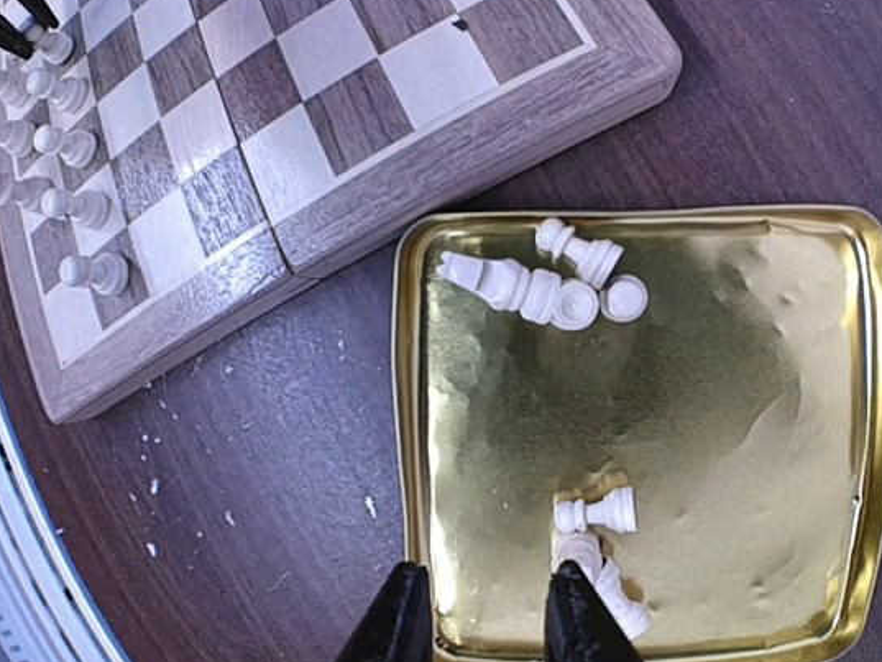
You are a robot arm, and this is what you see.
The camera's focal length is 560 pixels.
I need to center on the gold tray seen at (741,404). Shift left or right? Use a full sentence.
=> Relative to my fingers, the gold tray seen at (741,404) is on my right.
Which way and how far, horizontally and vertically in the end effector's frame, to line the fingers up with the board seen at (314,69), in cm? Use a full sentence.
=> To line the gripper up with the board seen at (314,69) in its own frame, it should move 6 centimeters to the left and 8 centimeters up.
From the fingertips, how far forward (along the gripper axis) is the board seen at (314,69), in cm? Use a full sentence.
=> Depth-wise, along the approach, the board seen at (314,69) lies in front of the fingers by 13 centimeters.
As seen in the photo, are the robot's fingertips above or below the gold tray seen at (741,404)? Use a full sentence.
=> The robot's fingertips appear below the gold tray seen at (741,404) in the photo.
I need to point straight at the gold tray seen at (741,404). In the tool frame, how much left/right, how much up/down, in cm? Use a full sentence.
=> Aligning the claw with the gold tray seen at (741,404) in the tool frame takes 9 centimeters to the right and 2 centimeters down.
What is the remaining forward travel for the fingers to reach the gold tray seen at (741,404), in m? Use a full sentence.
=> The forward offset of the gold tray seen at (741,404) from the gripper's fingertips along the gripper's axis is 0.08 meters.
